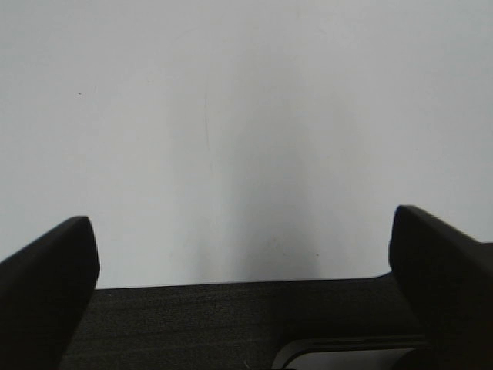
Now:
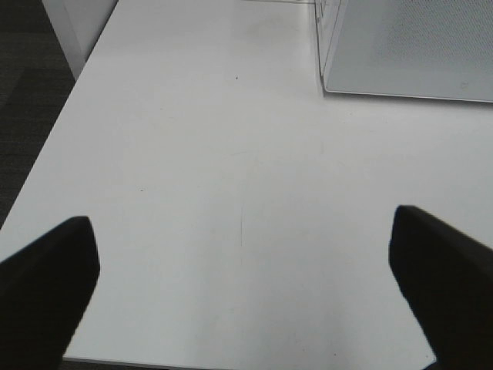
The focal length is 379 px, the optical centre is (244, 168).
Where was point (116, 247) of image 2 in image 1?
[61, 167]
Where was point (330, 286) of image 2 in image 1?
[307, 184]
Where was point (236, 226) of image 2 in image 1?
[197, 126]
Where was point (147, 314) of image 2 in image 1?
[111, 238]
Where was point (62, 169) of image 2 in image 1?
out of view
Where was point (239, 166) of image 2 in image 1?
[194, 46]
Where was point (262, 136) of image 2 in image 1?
[218, 0]
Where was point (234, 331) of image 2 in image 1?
[208, 243]
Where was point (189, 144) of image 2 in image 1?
[125, 21]
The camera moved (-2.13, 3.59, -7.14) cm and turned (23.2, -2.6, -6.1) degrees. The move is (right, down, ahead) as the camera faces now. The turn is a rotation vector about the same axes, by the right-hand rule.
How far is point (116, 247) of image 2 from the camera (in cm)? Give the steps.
Match in image 1: (61, 167)
Lens distortion: small
Corrected for the turn = (61, 167) rotated by (-23.2, 2.6, 6.1) degrees = (62, 307)
Shift in y = 307 - 247 = 60 px
Pixels from centre = 307 - 168 = 139 px
Depth = (focal length * move down - pixels from centre * move ahead) / shift = (379 * 3.59 - 139 * (-7.14)) / 60 = (1360.61 - (-992.46)) / 60 = 2353.07 / 60 = 39.2 cm
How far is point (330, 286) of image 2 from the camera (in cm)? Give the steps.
Match in image 1: (307, 184)
Lens distortion: small
Corrected for the turn = (307, 184) rotated by (-23.2, 2.6, 6.1) degrees = (322, 359)
Shift in y = 359 - 286 = 73 px
Pixels from centre = 359 - 168 = 191 px
Depth = (focal length * move down - pixels from centre * move ahead) / shift = (379 * 3.59 - 191 * (-7.14)) / 73 = (1360.61 - (-1363.74)) / 73 = 2724.35 / 73 = 37.3 cm
